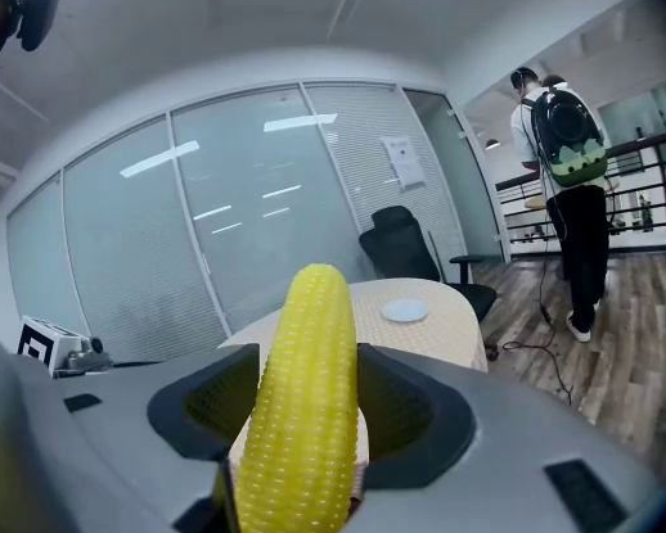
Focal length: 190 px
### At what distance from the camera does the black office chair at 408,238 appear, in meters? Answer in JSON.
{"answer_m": 1.384}

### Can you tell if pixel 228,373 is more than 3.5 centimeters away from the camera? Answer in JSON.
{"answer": true}

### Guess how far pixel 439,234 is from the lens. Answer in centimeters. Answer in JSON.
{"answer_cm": 169.1}

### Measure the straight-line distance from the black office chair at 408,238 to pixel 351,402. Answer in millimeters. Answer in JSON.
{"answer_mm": 1427}

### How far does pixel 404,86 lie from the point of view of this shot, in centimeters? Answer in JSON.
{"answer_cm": 158.0}

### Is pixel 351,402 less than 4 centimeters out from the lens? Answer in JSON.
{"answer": false}

